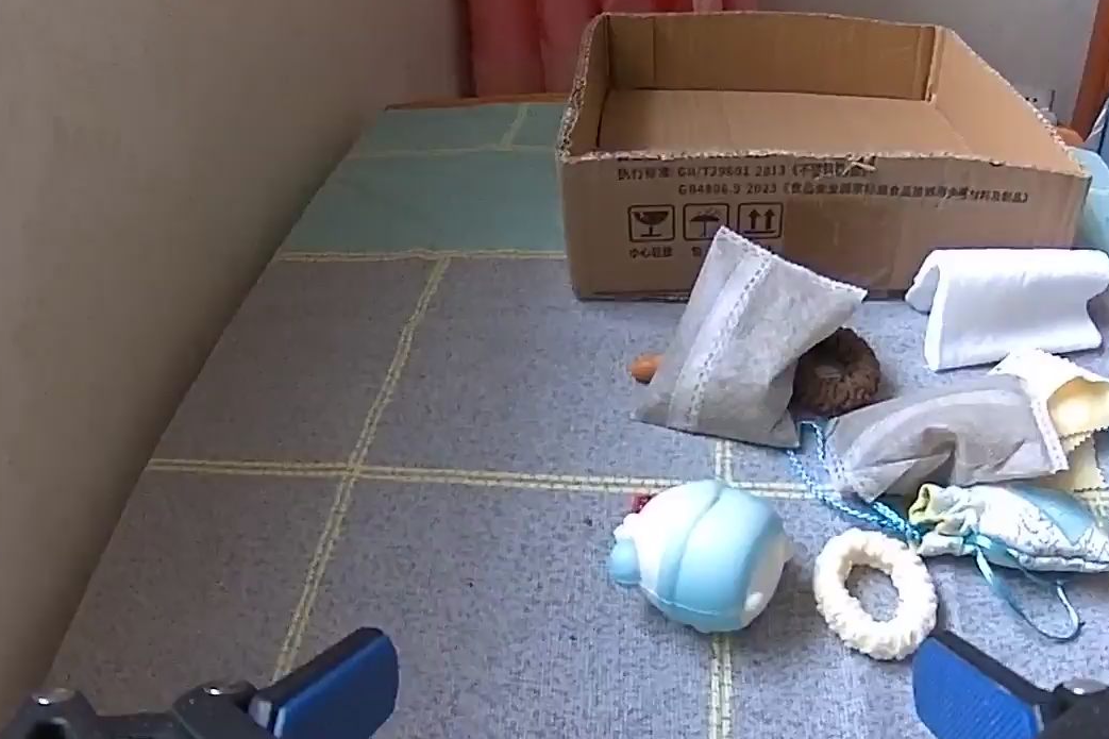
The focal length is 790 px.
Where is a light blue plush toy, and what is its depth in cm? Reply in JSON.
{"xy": [704, 560], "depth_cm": 22.2}
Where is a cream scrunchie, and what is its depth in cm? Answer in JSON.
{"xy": [874, 594], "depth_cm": 25.6}
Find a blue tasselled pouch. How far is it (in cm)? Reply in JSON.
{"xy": [1023, 539], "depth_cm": 24.1}
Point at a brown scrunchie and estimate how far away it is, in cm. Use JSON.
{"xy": [842, 371], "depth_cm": 31.0}
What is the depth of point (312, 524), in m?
0.279
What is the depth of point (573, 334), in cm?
35.1
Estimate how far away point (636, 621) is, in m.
0.252
